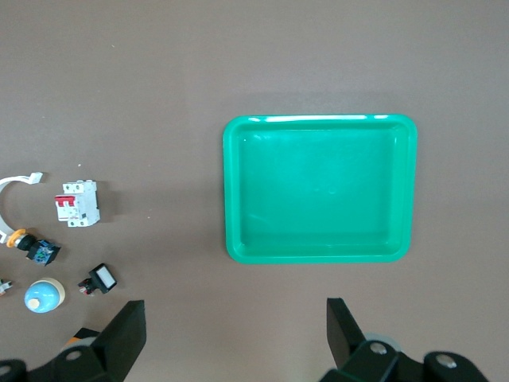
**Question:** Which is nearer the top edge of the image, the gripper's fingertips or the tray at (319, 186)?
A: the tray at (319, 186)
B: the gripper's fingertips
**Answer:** A

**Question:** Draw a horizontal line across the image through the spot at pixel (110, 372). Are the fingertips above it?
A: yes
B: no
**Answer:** A

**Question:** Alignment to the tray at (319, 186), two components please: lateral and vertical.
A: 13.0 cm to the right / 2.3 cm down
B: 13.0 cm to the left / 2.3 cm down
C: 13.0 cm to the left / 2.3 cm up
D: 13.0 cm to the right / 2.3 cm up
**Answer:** D

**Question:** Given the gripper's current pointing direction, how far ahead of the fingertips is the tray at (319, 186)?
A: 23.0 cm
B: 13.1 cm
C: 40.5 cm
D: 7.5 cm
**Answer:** C

